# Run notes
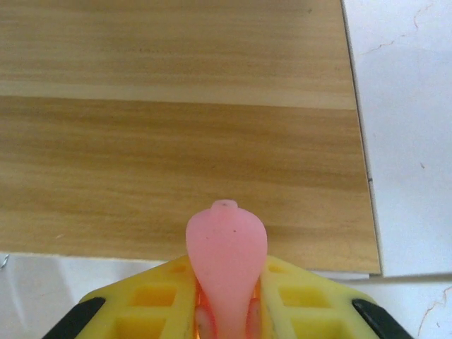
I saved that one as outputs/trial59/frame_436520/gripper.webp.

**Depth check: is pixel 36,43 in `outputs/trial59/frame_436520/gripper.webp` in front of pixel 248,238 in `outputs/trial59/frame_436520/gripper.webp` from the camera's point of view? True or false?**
false

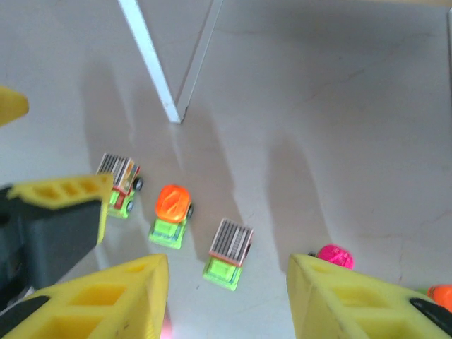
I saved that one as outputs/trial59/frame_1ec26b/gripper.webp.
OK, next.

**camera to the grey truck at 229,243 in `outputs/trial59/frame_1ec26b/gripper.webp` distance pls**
~21.0 centimetres

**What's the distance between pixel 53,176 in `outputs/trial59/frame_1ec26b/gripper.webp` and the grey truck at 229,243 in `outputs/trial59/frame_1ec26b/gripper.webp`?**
~20.0 centimetres

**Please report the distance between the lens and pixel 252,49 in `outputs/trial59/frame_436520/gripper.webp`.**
~14.8 centimetres

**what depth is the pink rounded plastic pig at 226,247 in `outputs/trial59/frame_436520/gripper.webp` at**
~7.4 centimetres

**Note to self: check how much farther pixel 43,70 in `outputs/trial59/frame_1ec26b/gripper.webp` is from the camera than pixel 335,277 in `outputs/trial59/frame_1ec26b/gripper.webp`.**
~26.5 centimetres

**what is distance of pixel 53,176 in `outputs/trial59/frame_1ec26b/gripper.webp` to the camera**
~28.3 centimetres

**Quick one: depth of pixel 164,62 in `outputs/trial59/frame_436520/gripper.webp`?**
~14.5 centimetres

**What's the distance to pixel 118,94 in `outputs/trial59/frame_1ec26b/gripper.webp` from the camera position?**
~31.7 centimetres

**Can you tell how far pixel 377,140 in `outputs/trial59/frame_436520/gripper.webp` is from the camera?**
~31.5 centimetres

